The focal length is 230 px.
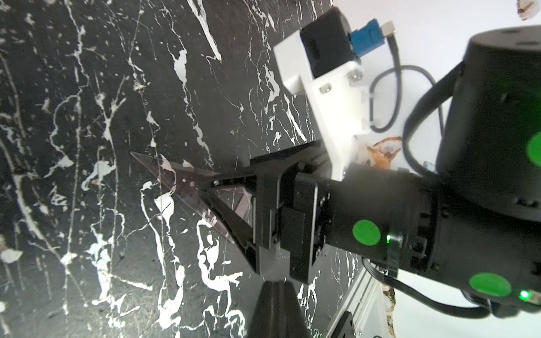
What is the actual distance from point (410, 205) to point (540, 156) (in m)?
0.054

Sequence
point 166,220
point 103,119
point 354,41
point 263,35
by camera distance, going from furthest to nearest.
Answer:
point 263,35 → point 166,220 → point 103,119 → point 354,41

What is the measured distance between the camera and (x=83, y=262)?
0.145 m

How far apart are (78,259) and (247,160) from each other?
0.504 ft

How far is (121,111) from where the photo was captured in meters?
0.164

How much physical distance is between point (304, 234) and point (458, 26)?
0.498 metres

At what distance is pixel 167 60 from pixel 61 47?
2.60 inches

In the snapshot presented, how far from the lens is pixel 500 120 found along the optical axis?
88 millimetres

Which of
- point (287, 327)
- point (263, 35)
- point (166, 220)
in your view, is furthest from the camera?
point (263, 35)

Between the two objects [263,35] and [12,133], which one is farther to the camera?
[263,35]

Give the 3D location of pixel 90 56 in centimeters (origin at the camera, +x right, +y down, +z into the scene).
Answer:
(-11.6, -6.8, 15.3)

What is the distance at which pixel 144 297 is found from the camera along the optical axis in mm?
169

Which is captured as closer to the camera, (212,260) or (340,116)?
(340,116)

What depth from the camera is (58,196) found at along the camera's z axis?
0.138 metres

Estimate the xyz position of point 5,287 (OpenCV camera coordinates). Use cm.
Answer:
(-13.1, 5.5, 12.1)

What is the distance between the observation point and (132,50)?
17.2cm

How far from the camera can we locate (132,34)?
0.566 ft

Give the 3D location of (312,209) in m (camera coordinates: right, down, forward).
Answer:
(0.024, 0.021, 0.131)

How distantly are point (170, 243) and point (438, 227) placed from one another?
17.9 centimetres

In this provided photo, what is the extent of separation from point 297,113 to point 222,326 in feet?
0.836

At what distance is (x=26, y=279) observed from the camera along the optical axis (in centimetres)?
12.7

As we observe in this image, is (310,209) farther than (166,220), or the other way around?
(166,220)

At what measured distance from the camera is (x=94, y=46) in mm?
155
